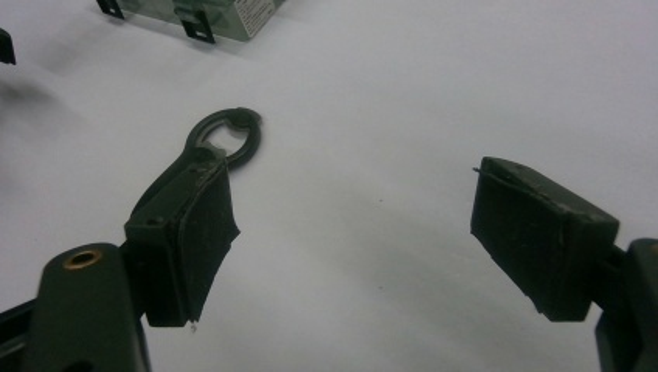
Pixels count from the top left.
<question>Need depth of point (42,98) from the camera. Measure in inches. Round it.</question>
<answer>11 inches</answer>
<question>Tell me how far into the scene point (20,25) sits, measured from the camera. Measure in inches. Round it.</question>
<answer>14 inches</answer>
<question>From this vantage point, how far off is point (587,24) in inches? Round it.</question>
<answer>8 inches</answer>
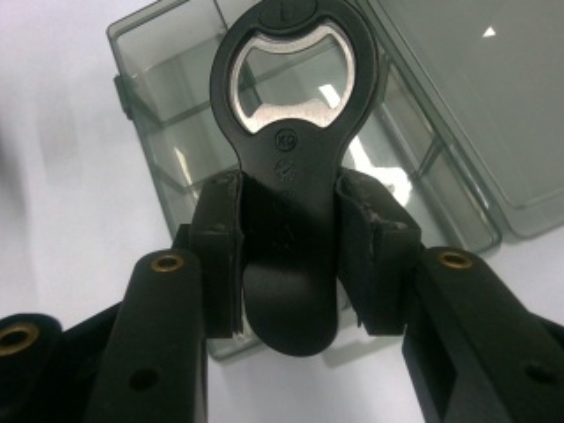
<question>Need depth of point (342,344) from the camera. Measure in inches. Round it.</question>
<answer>8 inches</answer>
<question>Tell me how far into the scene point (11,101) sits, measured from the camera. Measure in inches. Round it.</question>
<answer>11 inches</answer>
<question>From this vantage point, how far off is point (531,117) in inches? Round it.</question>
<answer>8 inches</answer>
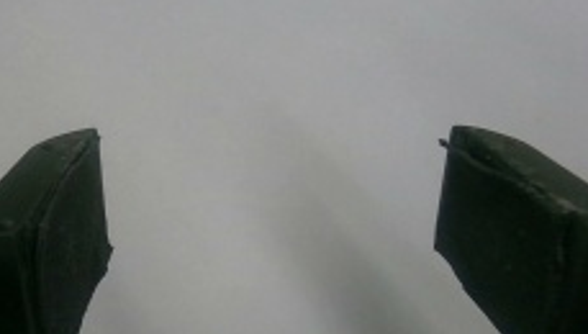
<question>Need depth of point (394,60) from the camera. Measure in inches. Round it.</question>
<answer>7 inches</answer>
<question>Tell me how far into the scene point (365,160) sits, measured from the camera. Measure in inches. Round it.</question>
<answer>7 inches</answer>
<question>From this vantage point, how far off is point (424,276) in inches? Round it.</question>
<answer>6 inches</answer>
